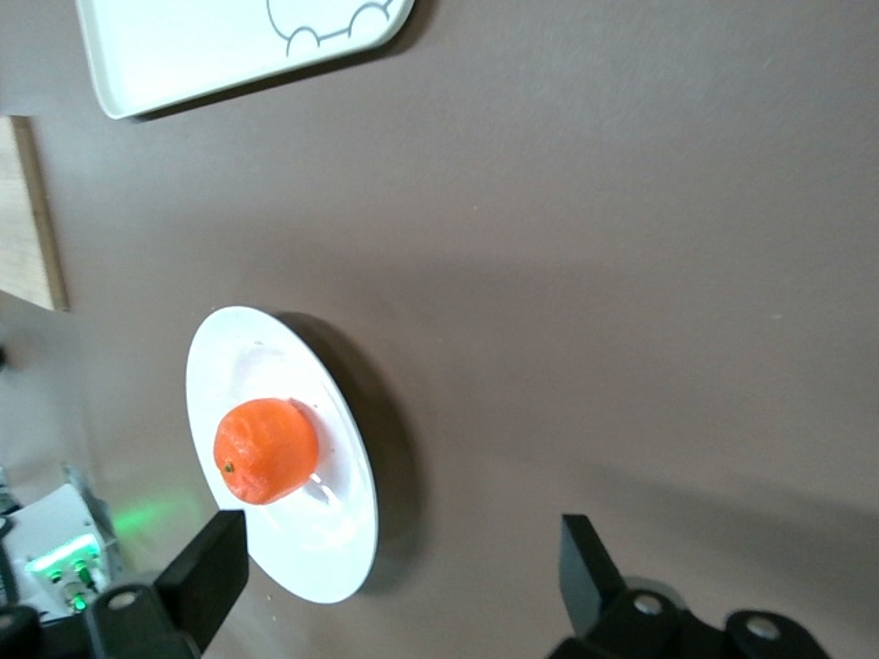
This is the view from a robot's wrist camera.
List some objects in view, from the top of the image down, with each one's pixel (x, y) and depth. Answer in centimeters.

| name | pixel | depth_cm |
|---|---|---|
| white tray | [144, 56] | 42.1 |
| wooden board | [29, 265] | 72.3 |
| white plate | [319, 541] | 39.4 |

